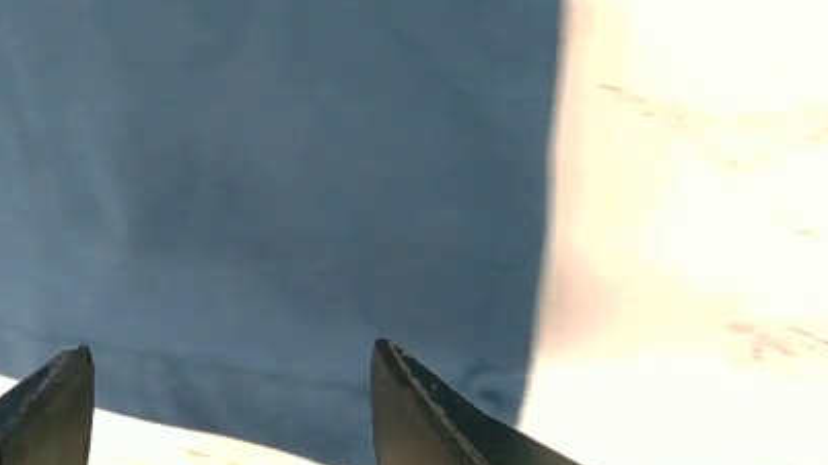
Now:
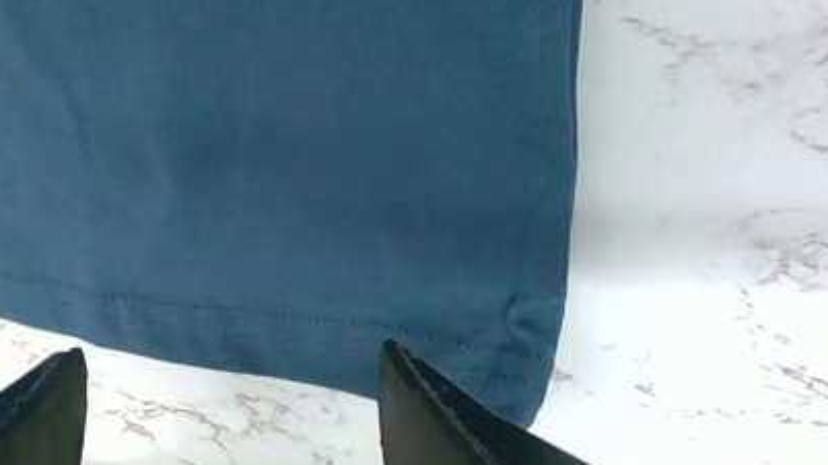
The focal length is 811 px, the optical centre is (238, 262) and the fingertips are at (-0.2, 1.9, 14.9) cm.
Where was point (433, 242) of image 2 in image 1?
[396, 305]
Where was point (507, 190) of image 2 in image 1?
[476, 256]
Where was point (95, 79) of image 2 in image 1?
[50, 112]
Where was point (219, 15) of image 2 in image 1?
[182, 55]
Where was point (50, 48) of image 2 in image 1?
[3, 77]
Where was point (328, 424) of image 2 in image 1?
out of view
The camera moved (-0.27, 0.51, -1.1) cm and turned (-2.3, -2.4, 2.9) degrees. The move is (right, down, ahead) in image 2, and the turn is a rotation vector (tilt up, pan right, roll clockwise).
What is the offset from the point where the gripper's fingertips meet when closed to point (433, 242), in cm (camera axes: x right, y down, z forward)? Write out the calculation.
Match in image 1: (396, 305)
Lens distortion: small
Without the rotation = (396, 305) rotated by (2.3, 2.4, -2.9) degrees = (433, 264)
Disparity in y = 264 - 242 = 22 px
Pixels from centre = 264 - 262 = 2 px
Depth = (focal length × move down - pixels from centre × move ahead) / disparity = (811 × 0.51 - 2 × (-1.1)) / 22 = (413.61 - (-2.2)) / 22 = 415.81 / 22 = 18.9 cm
Right of the camera = (x - centre x) × depth / focal length = (433 - 238) × 18.9 / 811 = 4.5 cm
Down from the camera = (y - centre y) × depth / focal length = (242 - 262) × 18.9 / 811 = -0.5 cm
From the fingertips = (right, down, depth) - fingertips = (4.5, -0.5, 18.9) - (-0.2, 1.9, 14.9) = (4.7, -2.4, 4.0) cm
Would closing now pinch that exact spot? no
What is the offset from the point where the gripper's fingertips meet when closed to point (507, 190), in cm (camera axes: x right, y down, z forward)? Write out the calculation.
Match in image 1: (476, 256)
Lens distortion: small
Without the rotation = (476, 256) rotated by (2.3, 2.4, -2.9) degrees = (512, 210)
Disparity in y = 210 - 190 = 20 px
Pixels from centre = 210 - 262 = -52 px
Depth = (focal length × move down - pixels from centre × move ahead) / disparity = (811 × 0.51 - (-52) × (-1.1)) / 20 = (413.61 - 57.2) / 20 = 356.41 / 20 = 17.8 cm
Right of the camera = (x - centre x) × depth / focal length = (507 - 238) × 17.8 / 811 = 5.9 cm
Down from the camera = (y - centre y) × depth / focal length = (190 - 262) × 17.8 / 811 = -1.6 cm
From the fingertips = (right, down, depth) - fingertips = (5.9, -1.6, 17.8) - (-0.2, 1.9, 14.9) = (6.1, -3.5, 2.9) cm
Would closing now pinch that exact spot? no
